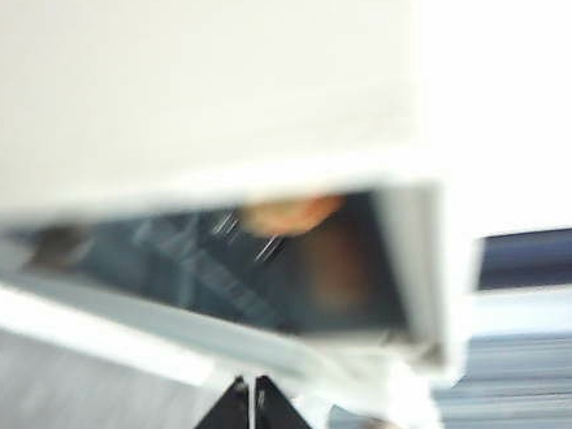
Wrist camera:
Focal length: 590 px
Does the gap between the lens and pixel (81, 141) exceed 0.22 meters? Nope.
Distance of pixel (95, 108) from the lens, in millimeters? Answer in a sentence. Relative to the camera, pixel (95, 108) sits at a depth of 135 millimeters.
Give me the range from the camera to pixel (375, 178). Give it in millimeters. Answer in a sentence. In this image, the depth of pixel (375, 178) is roughly 120 millimeters.
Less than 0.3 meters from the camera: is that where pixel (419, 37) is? Yep.
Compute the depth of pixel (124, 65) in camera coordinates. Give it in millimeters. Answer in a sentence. The distance from the camera to pixel (124, 65) is 136 millimeters.
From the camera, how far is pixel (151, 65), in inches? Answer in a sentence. Measured from the camera, pixel (151, 65) is 5.3 inches away.
